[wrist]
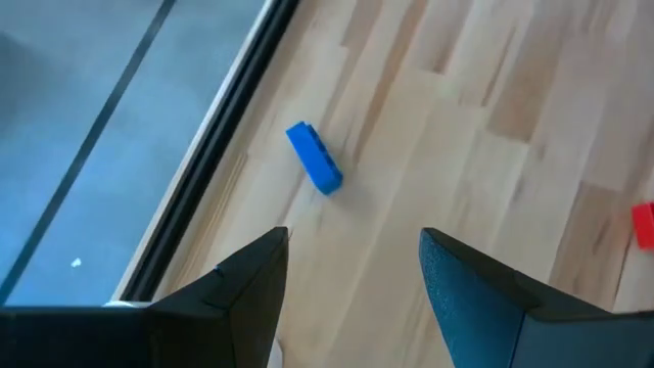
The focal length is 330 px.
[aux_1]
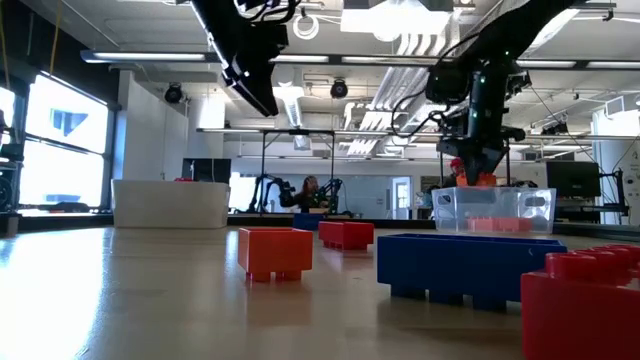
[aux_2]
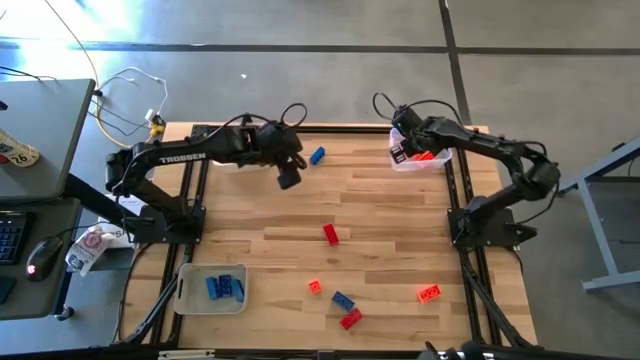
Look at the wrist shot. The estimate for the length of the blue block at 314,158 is 0.071 meters.
